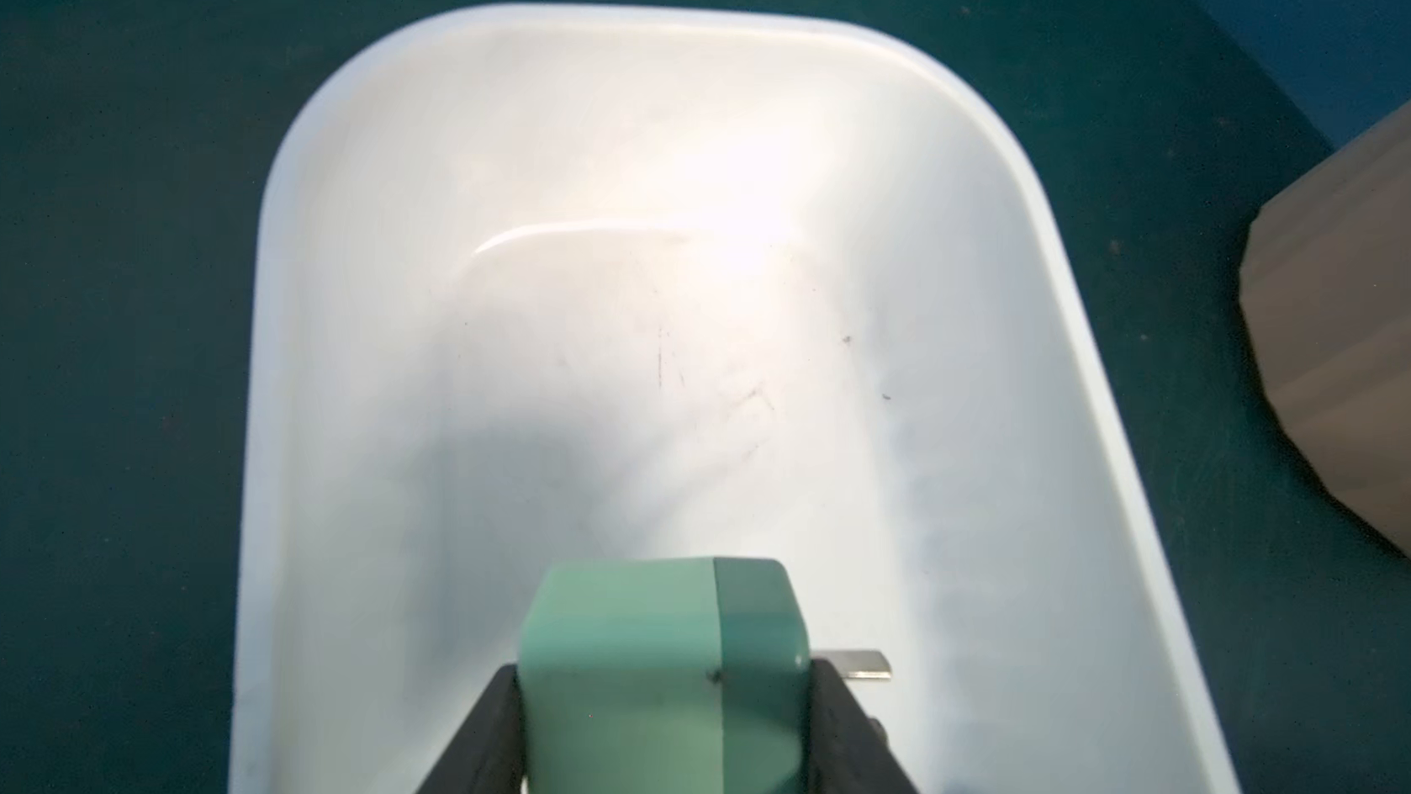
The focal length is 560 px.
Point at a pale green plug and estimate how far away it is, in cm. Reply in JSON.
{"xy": [652, 642], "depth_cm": 8.5}
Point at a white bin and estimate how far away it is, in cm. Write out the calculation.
Pixel: (319, 172)
Edges: (249, 409), (1116, 409)
Apparent span = 1116 - 249 = 867 px
Physical span: about 16.2 cm
Distance from the camera = focal length * physical span / apparent span = 560 * 16.2 / 867 = 10.5 cm
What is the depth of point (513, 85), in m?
0.124
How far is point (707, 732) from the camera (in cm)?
8.2
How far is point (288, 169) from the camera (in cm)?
9.7
